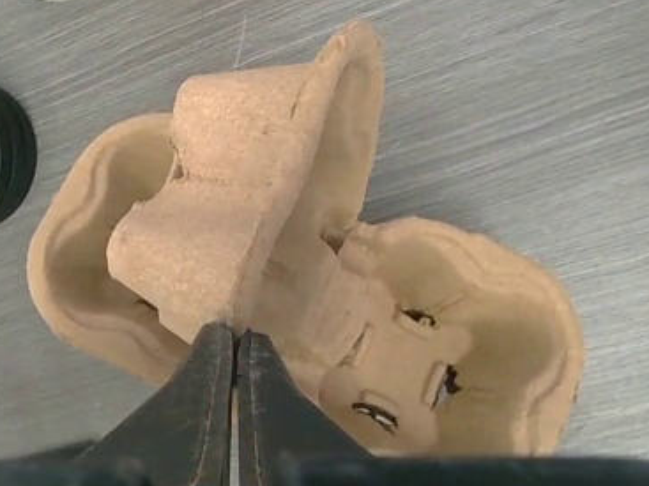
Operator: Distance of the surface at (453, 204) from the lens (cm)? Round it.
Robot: 36 cm.
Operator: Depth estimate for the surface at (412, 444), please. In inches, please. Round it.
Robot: 11 in.
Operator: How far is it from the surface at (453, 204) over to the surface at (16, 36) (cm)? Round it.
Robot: 27 cm.
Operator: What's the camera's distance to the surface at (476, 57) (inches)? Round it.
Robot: 14 in.
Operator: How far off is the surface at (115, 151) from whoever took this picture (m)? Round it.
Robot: 0.27 m.
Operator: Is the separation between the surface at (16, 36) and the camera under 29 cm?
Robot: No.
